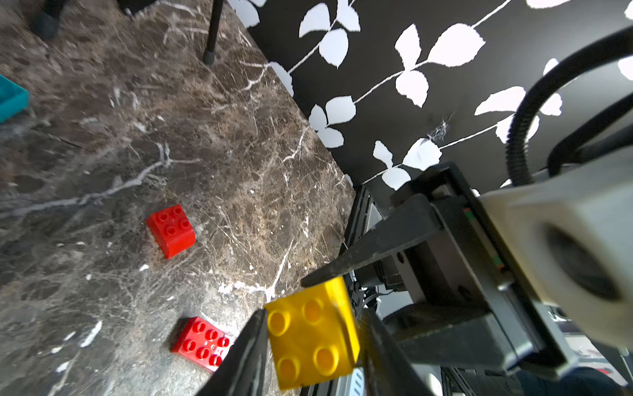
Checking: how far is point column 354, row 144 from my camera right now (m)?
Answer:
The camera is separated from point column 354, row 144 by 0.696 m.
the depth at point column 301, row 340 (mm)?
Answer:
The camera is separated from point column 301, row 340 by 89 mm.
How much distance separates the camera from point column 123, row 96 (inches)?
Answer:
The camera sees point column 123, row 96 at a depth of 10.8 in.
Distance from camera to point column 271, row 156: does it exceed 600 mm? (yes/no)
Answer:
no
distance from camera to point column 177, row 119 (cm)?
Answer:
From the viewpoint of this photo, point column 177, row 119 is 31.8 cm away.
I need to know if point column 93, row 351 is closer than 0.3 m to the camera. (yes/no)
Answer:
yes
